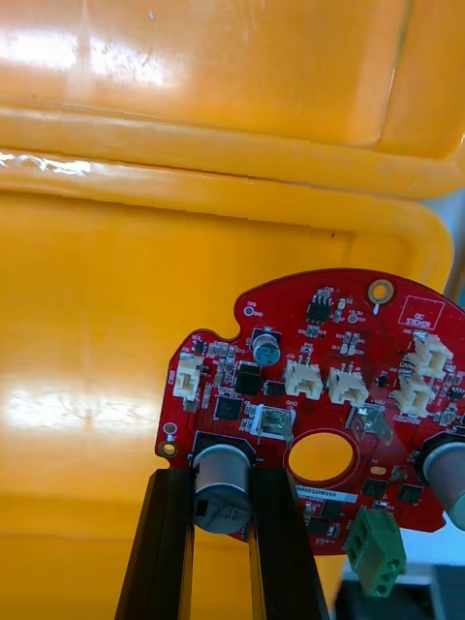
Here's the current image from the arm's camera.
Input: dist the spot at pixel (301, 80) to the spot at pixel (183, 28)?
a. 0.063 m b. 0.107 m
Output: a
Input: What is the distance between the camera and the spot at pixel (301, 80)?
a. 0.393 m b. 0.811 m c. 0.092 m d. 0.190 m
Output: d
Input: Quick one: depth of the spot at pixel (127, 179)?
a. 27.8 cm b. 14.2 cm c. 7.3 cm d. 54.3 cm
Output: b
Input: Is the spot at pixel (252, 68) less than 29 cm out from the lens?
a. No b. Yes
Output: b
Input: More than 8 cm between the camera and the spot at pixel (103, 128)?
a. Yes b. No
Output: a
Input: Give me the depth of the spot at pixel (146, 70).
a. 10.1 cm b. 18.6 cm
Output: b
